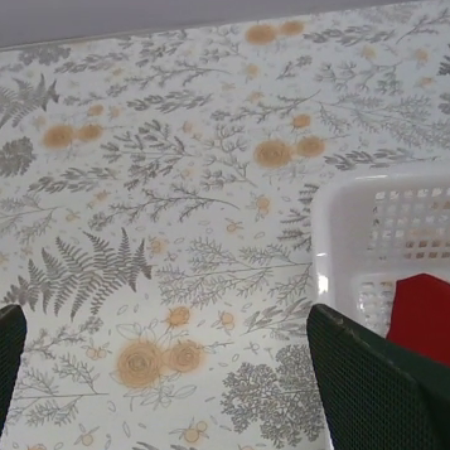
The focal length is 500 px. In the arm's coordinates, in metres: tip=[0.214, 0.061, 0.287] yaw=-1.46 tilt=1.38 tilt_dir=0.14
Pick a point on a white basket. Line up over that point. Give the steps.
White basket: at (434, 203)
Going straight down, the gripper lands at: (233, 447)
Offset right in the picture ~ 0.171 m
Offset up in the picture ~ 0.164 m
Picture right, in the arm's axes = (cos(yaw), sin(yaw)) = (cos(-1.46), sin(-1.46)) = (0.111, -0.994)
Picture up, in the arm's axes = (-sin(yaw), cos(yaw)) = (0.994, 0.111)
Move = offset right * picture right + offset up * picture up = 0.171 * (0.111, -0.994) + 0.164 * (0.994, 0.111) = (0.182, -0.152) m
Goal = tip + move = (0.214, 0.061) + (0.182, -0.152) = (0.396, -0.091) m
Distance to move = sqrt(0.182**2 + (-0.152)**2) = 0.237 m
Lined up before the move (within 0.02 m)? 0.237 >= 0.02, so no
